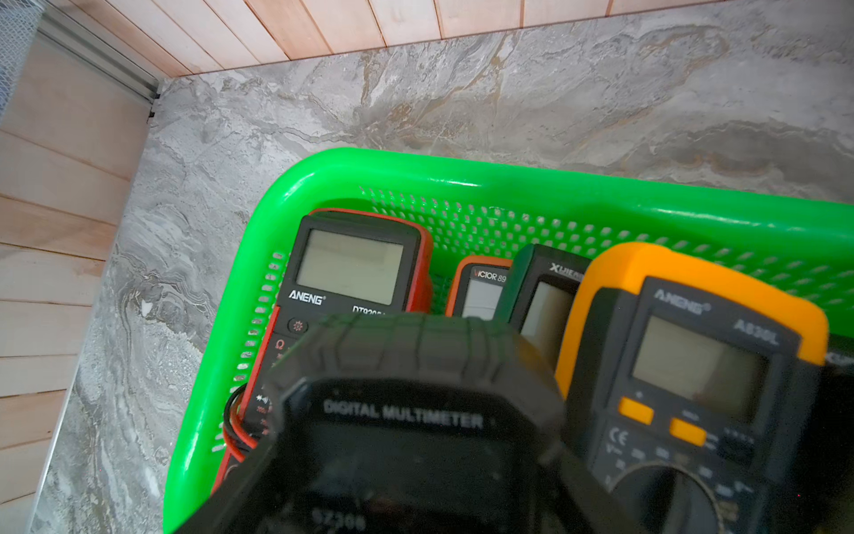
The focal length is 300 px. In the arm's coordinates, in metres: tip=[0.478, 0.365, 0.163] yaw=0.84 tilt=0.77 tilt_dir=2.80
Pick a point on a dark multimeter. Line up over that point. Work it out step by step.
Dark multimeter: at (481, 271)
Spot straight below the gripper: (476, 381)
Offset right in the picture ≈ 0.014 m
Offset up in the picture ≈ 0.066 m
Picture right, in the arm's axes = (cos(yaw), sin(yaw)) = (cos(0.84), sin(0.84)) = (0.667, 0.745)
Picture up, in the arm's axes = (-sin(yaw), cos(yaw)) = (-0.745, 0.667)
Move = offset right × picture right + offset up × picture up = 0.014 × (0.667, 0.745) + 0.066 × (-0.745, 0.667) = (-0.040, 0.054) m
Target = tip + move = (0.478, 0.365) + (-0.040, 0.054) = (0.438, 0.419) m
Distance to move = √((-0.040)² + 0.054²) = 0.067 m
Already lined up (within 0.02 m)? 0.067 ≥ 0.02, so no
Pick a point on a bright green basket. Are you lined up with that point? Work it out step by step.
Bright green basket: at (487, 208)
Spot straight below the gripper: (476, 381)
Offset right in the picture ≈ 0.022 m
Offset up in the picture ≈ 0.092 m
Picture right, in the arm's axes = (cos(yaw), sin(yaw)) = (cos(0.84), sin(0.84)) = (0.667, 0.745)
Picture up, in the arm's axes = (-sin(yaw), cos(yaw)) = (-0.745, 0.667)
Move = offset right × picture right + offset up × picture up = 0.022 × (0.667, 0.745) + 0.092 × (-0.745, 0.667) = (-0.054, 0.078) m
Target = tip + move = (0.478, 0.365) + (-0.054, 0.078) = (0.424, 0.443) m
Distance to move = √((-0.054)² + 0.078²) = 0.095 m
Lined up (within 0.02 m)? 0.095 ≥ 0.02, so no
